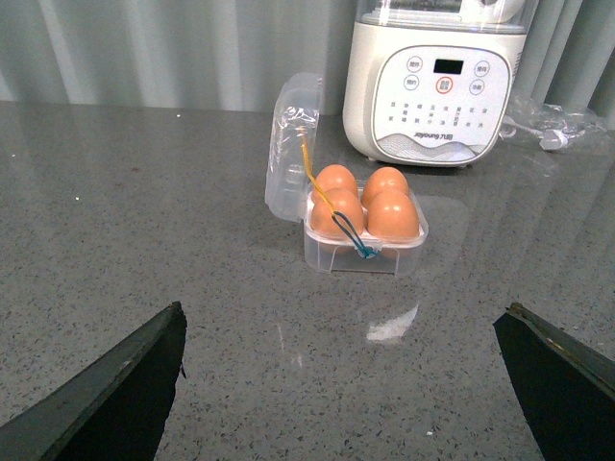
What's the additional depth of point (507, 22) compared with point (524, 389) (meters)? Leave out the unit. Answer: 0.335
What's the additional depth of point (571, 156) compared with point (138, 262) (meters)? Leave out the unit. Answer: 0.275
What's the additional depth of point (141, 183) compared with point (284, 228) (meters)? Leave out the unit. Answer: 0.070
